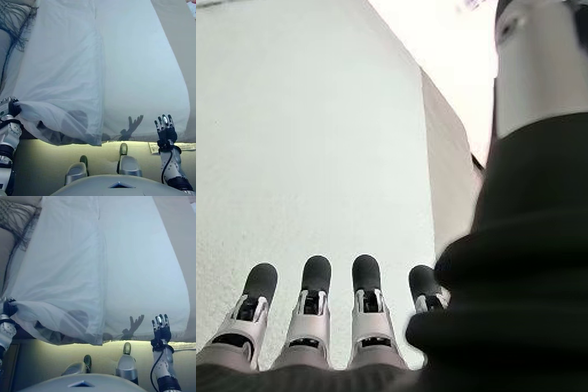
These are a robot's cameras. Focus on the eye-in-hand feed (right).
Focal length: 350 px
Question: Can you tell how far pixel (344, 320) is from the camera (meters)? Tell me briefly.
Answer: Maybe 0.374 metres.

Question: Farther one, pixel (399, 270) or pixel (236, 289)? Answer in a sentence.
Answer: My answer is pixel (399, 270).

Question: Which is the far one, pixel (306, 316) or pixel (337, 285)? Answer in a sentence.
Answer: Pixel (337, 285) is the farther one.

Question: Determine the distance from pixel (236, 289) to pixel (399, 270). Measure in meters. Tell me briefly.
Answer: About 0.223 metres, straight-line.

